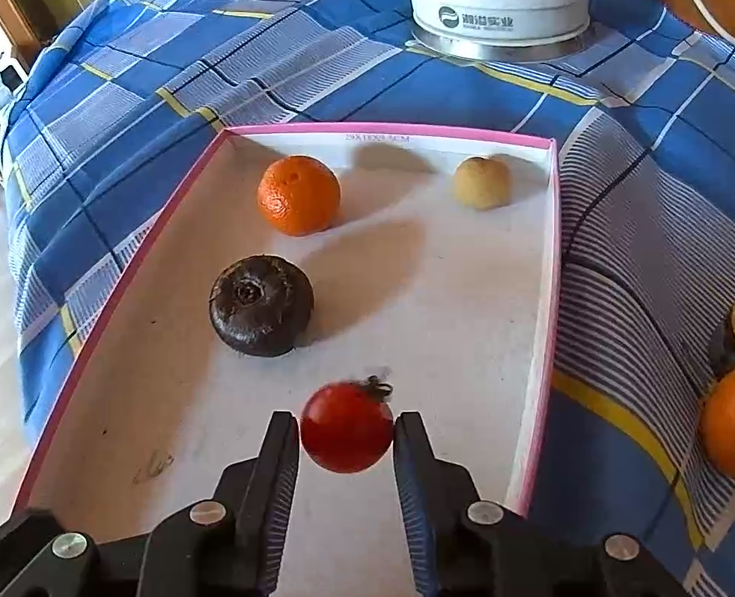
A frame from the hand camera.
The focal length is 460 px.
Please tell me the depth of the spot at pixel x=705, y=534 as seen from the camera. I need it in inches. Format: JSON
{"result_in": 4.8}

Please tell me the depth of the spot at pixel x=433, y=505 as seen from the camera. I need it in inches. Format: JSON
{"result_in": 3.2}

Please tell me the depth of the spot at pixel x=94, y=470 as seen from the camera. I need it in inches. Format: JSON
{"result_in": 6.9}

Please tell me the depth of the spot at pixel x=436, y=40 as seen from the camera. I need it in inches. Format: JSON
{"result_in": 12.4}

